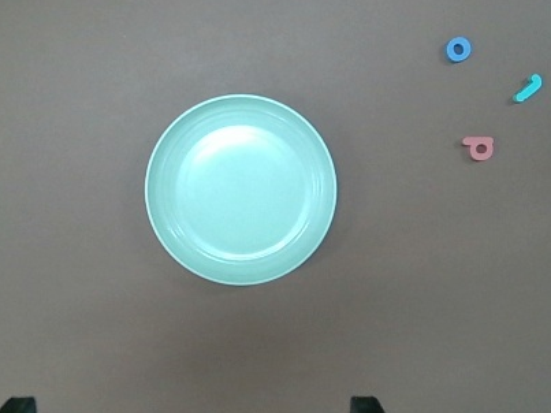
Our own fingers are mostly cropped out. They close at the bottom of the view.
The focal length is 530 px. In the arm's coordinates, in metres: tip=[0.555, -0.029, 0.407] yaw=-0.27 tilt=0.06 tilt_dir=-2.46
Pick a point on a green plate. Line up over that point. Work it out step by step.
Green plate: pixel (241, 190)
Spot straight below the gripper: (231, 216)
Offset right in the picture ≈ 0.011 m
Offset up in the picture ≈ 0.027 m
Picture right, in the arm's axes = (cos(yaw), sin(yaw)) = (cos(-0.27), sin(-0.27)) = (0.964, -0.267)
Picture up, in the arm's axes = (-sin(yaw), cos(yaw)) = (0.267, 0.964)
Move = offset right × picture right + offset up × picture up = 0.011 × (0.964, -0.267) + 0.027 × (0.267, 0.964) = (0.018, 0.023) m
Target = tip + move = (0.555, -0.029) + (0.018, 0.023) = (0.573, -0.006) m
Length of the move = √(0.018² + 0.023²) = 0.029 m
Already lined up (within 0.02 m)? 0.029 ≥ 0.02, so no
